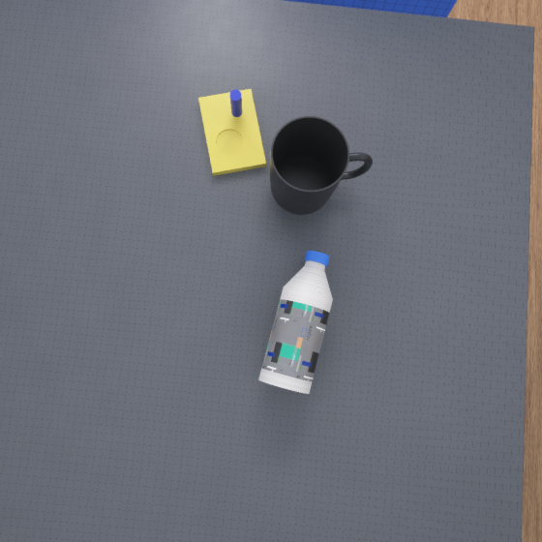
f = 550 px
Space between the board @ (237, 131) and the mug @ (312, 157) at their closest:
0.012 m
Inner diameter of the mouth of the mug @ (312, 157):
0.088 m
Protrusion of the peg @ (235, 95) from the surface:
0.051 m
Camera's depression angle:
82°
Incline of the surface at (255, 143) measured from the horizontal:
0°
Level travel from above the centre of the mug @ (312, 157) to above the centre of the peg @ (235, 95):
0.133 m
